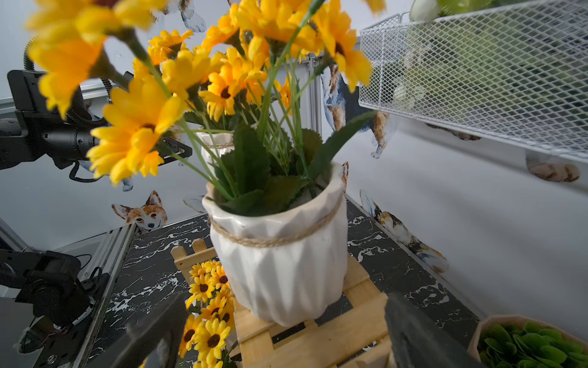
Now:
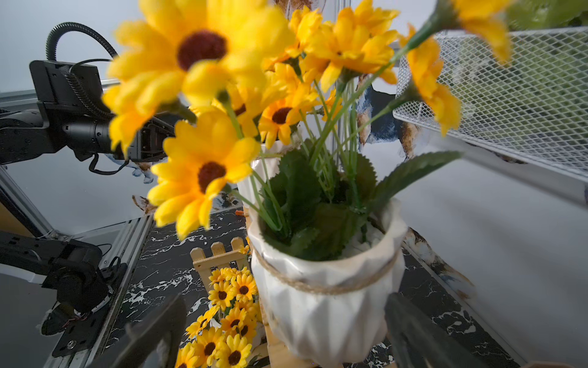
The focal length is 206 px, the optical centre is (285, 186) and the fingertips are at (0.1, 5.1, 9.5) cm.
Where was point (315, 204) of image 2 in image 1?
[266, 174]
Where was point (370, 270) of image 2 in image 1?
[305, 220]
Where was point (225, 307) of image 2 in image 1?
[207, 298]
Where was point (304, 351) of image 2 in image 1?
[261, 307]
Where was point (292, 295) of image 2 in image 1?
[242, 253]
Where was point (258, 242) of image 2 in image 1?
[210, 207]
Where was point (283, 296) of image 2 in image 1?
[235, 256]
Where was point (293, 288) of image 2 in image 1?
[241, 245]
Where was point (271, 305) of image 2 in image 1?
[226, 265]
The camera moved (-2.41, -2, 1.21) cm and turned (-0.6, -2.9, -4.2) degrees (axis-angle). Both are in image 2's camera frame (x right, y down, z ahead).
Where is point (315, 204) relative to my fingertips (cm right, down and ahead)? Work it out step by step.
Match in image 1: (266, 174)
Lens distortion: small
Without the rotation = (266, 174) rotated by (0.6, 2.9, 4.2) degrees = (277, 171)
Parallax in x = 277 - 315 = -38 px
Pixels from centre = 277 - 285 = -8 px
Depth = (focal length · move right - pixels from centre · move ahead) / parallax = (206 · (-2.41) - (-8) · 1.21) / (-38) = (-496.46 - (-9.68)) / (-38) = -486.78 / (-38) = 12.8 cm
Right of the camera = (x - centre x) · depth / focal length = (315 - 285) · 12.8 / 206 = 1.9 cm
Down from the camera = (y - centre y) · depth / focal length = (204 - 186) · 12.8 / 206 = 1.1 cm
Offset = (right, down, depth) - fingertips = (1.9, 1.1, 12.8) - (0.1, 5.1, 9.5) = (1.8, -4.0, 3.3) cm
Between the fingers? no
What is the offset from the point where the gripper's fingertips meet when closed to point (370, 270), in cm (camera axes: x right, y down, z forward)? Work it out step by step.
Match in image 1: (305, 220)
Lens distortion: small
Without the rotation = (305, 220) rotated by (0.6, 2.9, 4.2) degrees = (313, 220)
Parallax in x = 313 - 370 = -57 px
Pixels from centre = 313 - 285 = 28 px
Depth = (focal length · move right - pixels from centre · move ahead) / parallax = (206 · (-2.41) - 28 · 1.21) / (-57) = (-496.46 - 33.88) / (-57) = -530.34 / (-57) = 9.3 cm
Right of the camera ≈ 3.8 cm
Down from the camera ≈ 3.5 cm
Offset = (right, down, depth) - fingertips = (3.8, 3.5, 9.3) - (0.1, 5.1, 9.5) = (3.7, -1.6, -0.2) cm
Between the fingers? maybe
